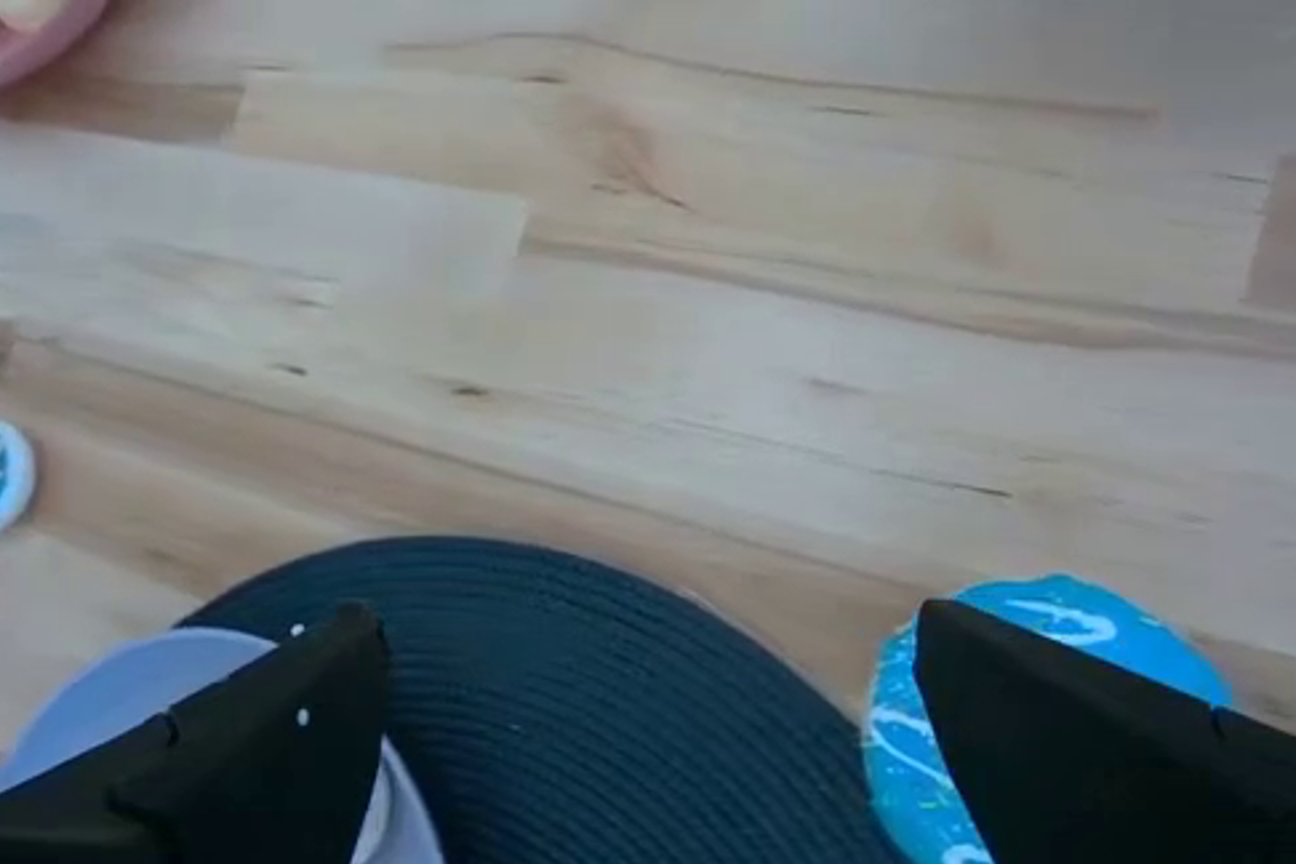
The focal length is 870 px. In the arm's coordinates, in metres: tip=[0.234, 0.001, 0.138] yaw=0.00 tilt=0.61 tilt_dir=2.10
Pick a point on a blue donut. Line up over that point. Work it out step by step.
Blue donut: pixel (910, 764)
Where the gripper would land: (780, 625)
Error right in the image ≈ 0.033 m
Error up in the image ≈ -0.033 m
Image right, in the arm's axes = (cos(yaw), sin(yaw)) = (cos(0.00), sin(0.00)) = (1.000, 0.000)
Image up, in the arm's axes = (-sin(yaw), cos(yaw)) = (0.000, 1.000)
Move = error right * image right + error up * image up = 0.033 * (1.000, 0.000) + (-0.033) * (0.000, 1.000) = (0.033, -0.033) m
Goal = tip + move = (0.234, 0.001) + (0.033, -0.033) = (0.267, -0.032) m
Distance to move = sqrt(0.033^2 + (-0.033)^2) = 0.047 m
Lined up to begin with (within 0.02 m)? 0.047 >= 0.02, so no
